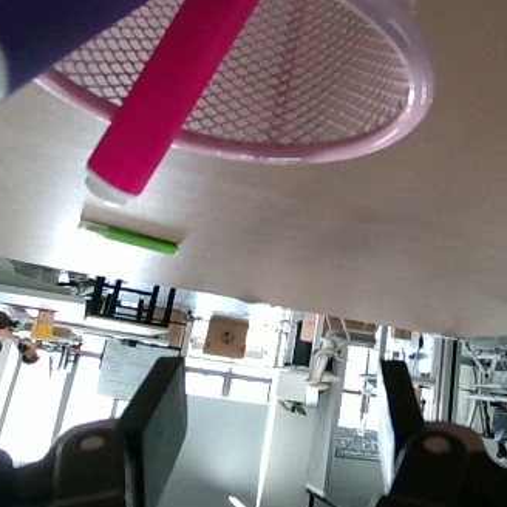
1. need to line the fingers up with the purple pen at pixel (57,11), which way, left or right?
Left.
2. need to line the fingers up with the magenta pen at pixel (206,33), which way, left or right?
Left.
